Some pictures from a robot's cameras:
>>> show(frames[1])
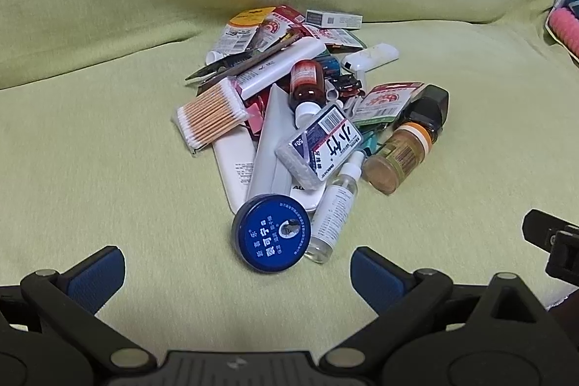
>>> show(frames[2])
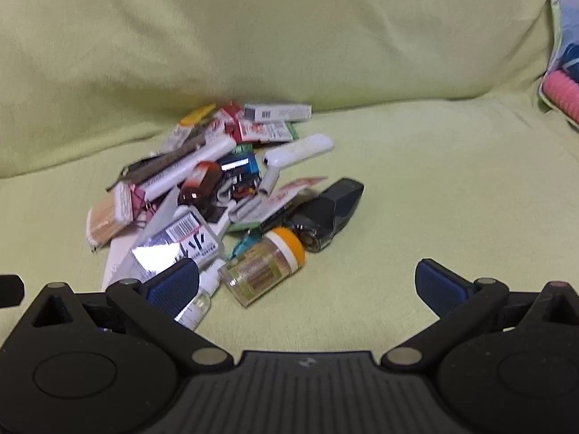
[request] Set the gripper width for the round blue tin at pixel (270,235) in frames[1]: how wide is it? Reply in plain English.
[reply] It measures about 7.0 centimeters.
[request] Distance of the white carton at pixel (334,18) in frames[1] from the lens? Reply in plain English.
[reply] 58.4 centimeters.
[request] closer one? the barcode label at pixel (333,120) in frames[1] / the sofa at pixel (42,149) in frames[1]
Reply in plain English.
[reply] The barcode label sits closer.
